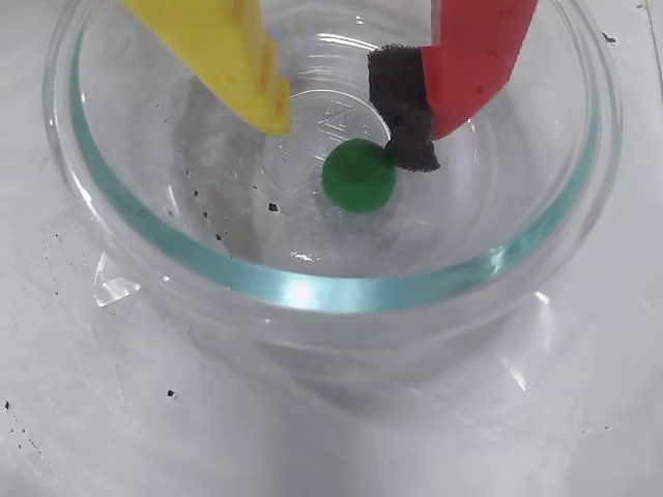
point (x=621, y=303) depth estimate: 11 cm
